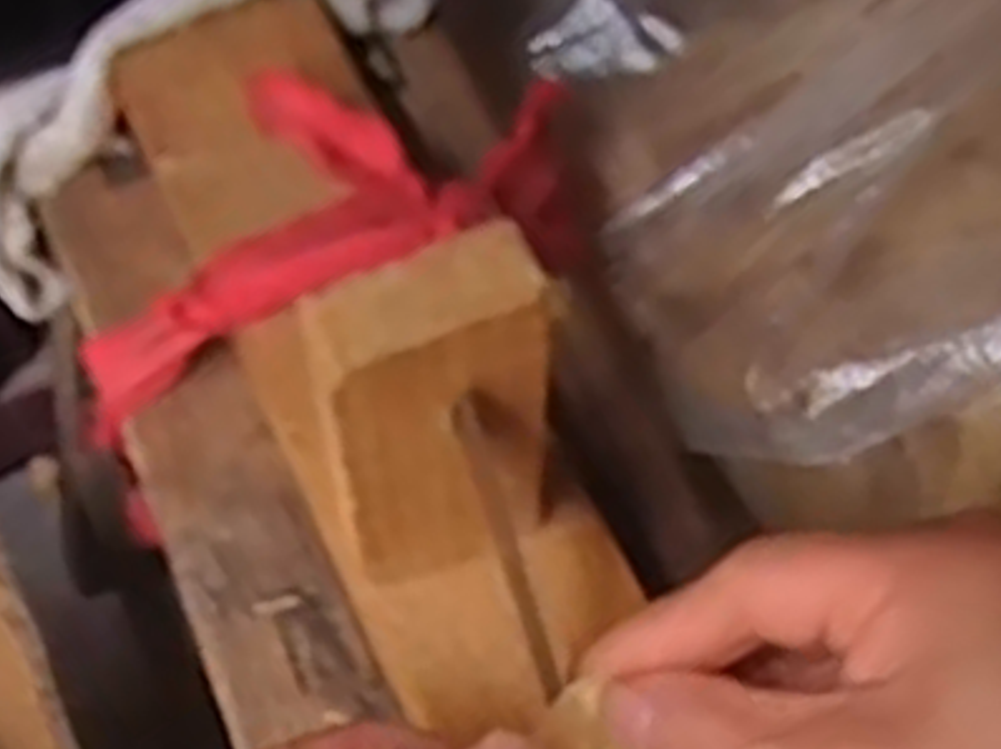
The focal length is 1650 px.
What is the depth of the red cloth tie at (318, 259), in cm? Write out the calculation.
Edge pixels: (82, 349), (557, 154)
Real size: about 13.3 cm
Size in pixels = sqrt((557 - 82)^2 + (349 - 154)^2) = 513 px
Distance from the camera = focal length * real size / size in pixels = 1650 * 13.3 / 513 = 42.8 cm
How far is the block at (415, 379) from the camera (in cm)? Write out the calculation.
Edge pixels: (427, 250), (424, 572)
Real size: about 6.6 cm
Size in pixels = sqrt((427 - 424)^2 + (572 - 250)^2) = 322 px
Distance from the camera = focal length * real size / size in pixels = 1650 * 6.6 / 322 = 33.8 cm
